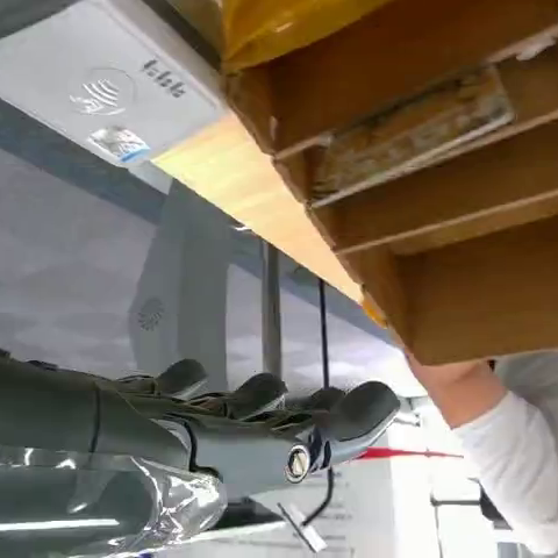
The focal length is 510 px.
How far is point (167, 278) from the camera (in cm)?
134.7
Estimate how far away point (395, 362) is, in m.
4.152
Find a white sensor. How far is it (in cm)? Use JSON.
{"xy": [91, 81], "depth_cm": 21.0}
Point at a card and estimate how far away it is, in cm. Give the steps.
Position in the image: (410, 115)
Endpoints: (314, 178), (506, 92)
Span in pixels = sqrt((506 - 314)^2 + (178 - 92)^2) = 210 px
Real span: about 6.9 cm
Depth = focal length * real span / span in pixels = 510 * 6.9 / 210 = 16.8 cm
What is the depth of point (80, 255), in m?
2.210
